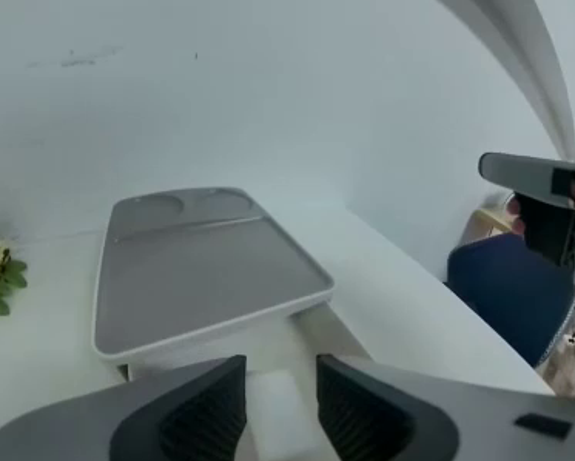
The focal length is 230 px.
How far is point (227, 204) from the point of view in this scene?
0.323 m

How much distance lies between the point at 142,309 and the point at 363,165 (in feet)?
1.741

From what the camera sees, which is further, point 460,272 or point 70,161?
point 460,272

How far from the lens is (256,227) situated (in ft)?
0.934

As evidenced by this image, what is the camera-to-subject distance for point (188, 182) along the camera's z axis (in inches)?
15.08

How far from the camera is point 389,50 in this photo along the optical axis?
16.16 inches

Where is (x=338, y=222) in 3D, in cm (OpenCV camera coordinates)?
(11.1, -1.7, 50.1)

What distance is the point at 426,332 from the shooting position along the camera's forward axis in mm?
277

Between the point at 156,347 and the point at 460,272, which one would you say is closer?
the point at 156,347

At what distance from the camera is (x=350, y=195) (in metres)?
0.570

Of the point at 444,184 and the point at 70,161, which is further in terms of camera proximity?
the point at 444,184

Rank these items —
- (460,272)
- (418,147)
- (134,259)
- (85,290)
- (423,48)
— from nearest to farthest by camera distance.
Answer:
(134,259), (85,290), (423,48), (418,147), (460,272)

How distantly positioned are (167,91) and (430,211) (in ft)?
2.865

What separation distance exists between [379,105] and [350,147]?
0.386ft

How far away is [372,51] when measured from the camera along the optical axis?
0.398m

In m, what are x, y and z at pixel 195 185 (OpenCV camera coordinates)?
(-0.162, -0.081, 0.390)

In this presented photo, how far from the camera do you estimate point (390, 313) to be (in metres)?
0.299

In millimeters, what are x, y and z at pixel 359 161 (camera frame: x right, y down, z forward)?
(170, -163, 528)

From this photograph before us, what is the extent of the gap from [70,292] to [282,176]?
406 mm

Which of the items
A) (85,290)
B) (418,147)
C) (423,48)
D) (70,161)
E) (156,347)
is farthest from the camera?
(418,147)

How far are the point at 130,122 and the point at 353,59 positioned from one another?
41.3 centimetres

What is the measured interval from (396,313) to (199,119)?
41.8cm

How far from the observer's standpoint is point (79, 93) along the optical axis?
0.236 meters
